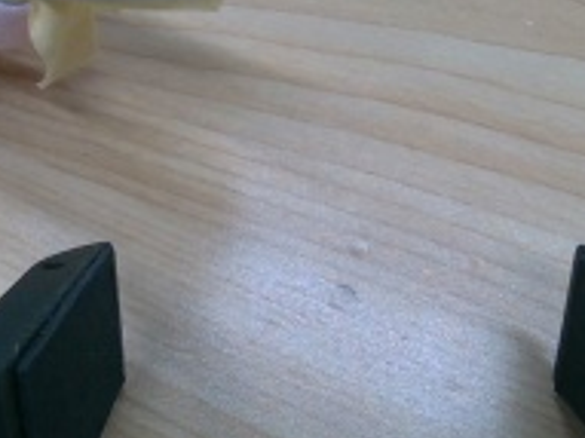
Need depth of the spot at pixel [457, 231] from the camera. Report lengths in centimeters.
11.7
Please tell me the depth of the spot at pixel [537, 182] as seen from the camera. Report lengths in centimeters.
12.2
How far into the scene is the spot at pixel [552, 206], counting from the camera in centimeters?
12.0
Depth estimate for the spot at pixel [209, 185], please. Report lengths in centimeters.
12.2
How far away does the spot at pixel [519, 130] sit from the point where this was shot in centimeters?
12.9
